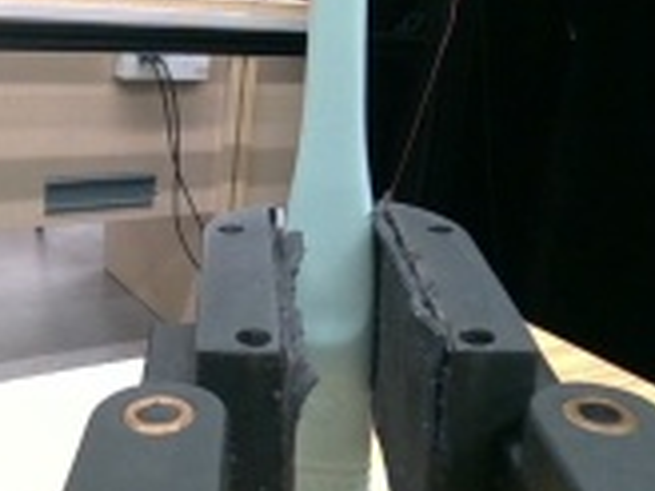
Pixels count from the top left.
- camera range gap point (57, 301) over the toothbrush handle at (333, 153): 1.81 metres
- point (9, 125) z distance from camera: 1.39 metres
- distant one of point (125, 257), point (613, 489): point (125, 257)
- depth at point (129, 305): 1.93 metres
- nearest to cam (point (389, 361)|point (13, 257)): point (389, 361)
